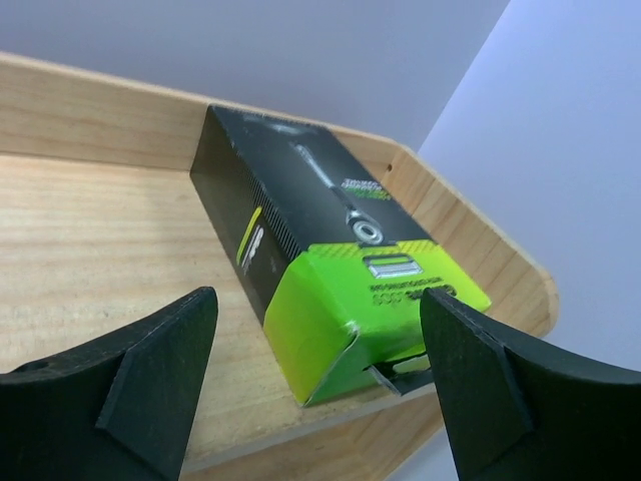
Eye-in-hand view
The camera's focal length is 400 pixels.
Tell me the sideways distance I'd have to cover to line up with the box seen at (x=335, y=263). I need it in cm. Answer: 1.0cm right
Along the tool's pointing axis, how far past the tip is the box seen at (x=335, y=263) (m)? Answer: approximately 0.022m
